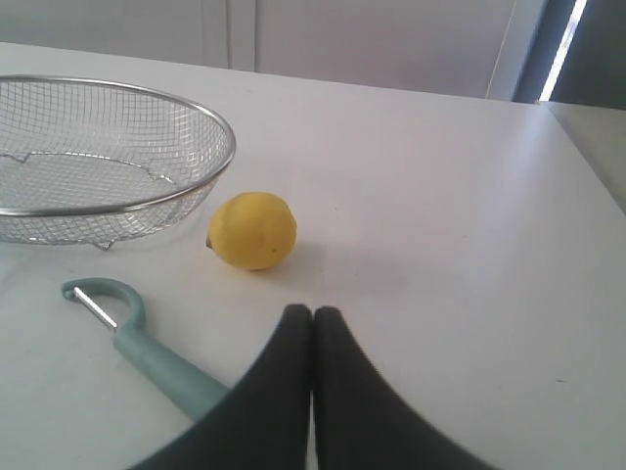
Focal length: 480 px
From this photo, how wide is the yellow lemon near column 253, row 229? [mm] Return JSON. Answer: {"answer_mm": 65}
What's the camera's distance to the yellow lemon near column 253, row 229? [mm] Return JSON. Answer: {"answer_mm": 340}
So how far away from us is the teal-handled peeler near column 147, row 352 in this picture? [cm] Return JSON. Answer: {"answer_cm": 28.9}
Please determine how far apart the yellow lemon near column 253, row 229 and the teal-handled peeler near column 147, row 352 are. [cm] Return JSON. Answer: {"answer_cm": 10.5}
